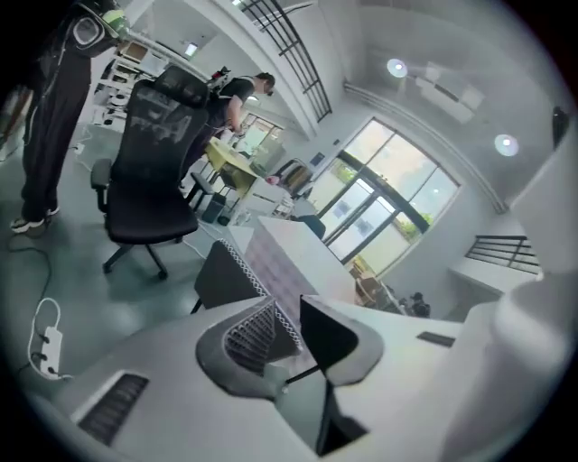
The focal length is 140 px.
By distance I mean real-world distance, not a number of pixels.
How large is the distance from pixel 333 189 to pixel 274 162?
7.597 feet

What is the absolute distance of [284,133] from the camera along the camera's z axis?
4.658 meters

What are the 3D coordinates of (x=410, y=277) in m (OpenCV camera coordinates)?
(3.224, 1.244, 2.789)

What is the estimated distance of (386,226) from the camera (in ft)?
10.978

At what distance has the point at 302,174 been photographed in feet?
12.910

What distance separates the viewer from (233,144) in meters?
5.072

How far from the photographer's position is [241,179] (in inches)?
70.74

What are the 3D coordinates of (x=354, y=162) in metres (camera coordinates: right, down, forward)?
(2.079, -2.134, 3.794)

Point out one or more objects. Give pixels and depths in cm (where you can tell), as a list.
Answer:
- office chair (149,189)
- desk (291,255): 61.4 cm

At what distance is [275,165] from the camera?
473.2 centimetres

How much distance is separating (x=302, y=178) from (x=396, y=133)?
11.350ft

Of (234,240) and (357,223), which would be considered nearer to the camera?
(234,240)

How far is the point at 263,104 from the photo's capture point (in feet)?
12.895

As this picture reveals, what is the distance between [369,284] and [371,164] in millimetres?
3432

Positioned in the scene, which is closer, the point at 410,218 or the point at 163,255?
the point at 163,255

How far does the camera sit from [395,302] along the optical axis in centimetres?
206.0

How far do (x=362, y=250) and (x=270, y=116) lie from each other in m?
6.099
